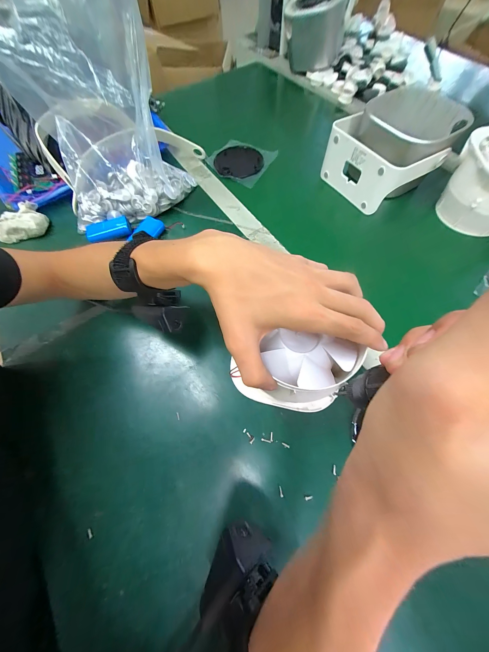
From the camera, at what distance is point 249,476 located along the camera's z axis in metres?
0.239

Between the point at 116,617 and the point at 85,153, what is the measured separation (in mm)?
583

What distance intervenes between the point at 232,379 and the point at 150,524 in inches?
6.48

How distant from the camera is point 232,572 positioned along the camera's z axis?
15.8cm

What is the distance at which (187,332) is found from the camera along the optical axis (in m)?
0.304

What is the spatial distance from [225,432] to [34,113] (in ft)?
1.680

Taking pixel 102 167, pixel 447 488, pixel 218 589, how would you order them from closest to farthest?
pixel 447 488 < pixel 218 589 < pixel 102 167

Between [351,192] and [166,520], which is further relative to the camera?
[351,192]

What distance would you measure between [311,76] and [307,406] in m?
0.825

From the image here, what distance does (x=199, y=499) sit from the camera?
0.231 meters

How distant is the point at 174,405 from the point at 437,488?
9.95 inches

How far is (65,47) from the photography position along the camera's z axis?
26.6 cm

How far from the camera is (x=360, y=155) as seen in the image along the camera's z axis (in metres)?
0.351

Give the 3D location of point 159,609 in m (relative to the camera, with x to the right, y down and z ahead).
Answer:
(-0.077, 0.257, 0.198)

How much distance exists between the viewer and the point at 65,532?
22.1 cm

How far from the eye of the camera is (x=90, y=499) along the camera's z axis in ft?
0.755

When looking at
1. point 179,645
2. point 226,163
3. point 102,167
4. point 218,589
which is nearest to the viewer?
point 218,589

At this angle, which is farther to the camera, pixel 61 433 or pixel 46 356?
pixel 46 356

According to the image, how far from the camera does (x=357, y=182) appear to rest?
382mm

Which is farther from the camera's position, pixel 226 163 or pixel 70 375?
pixel 226 163

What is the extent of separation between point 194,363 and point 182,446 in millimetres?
96

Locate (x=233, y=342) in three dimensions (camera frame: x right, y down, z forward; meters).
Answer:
(-0.009, 0.013, 0.170)

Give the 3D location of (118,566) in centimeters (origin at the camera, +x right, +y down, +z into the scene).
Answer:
(-12.0, 22.9, 20.9)
